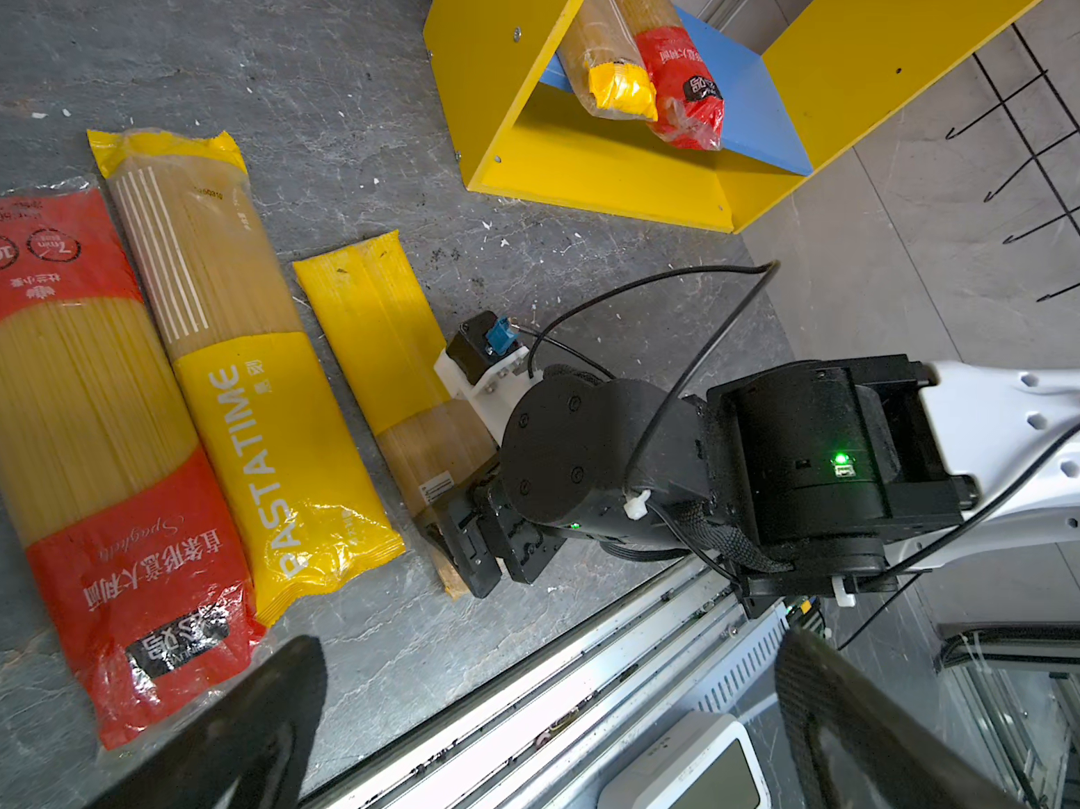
**What would a ruler say the yellow-ended pack seen at <292, 473> is, lengthwise?
(1) 15.9 centimetres (2) 59.2 centimetres (3) 30.7 centimetres (4) 8.2 centimetres**
3

**Find the distance between the yellow-ended pack seen at <292, 473> and the camera.
(1) 53.5 centimetres (2) 29.2 centimetres (3) 15.9 centimetres (4) 8.7 centimetres**
2

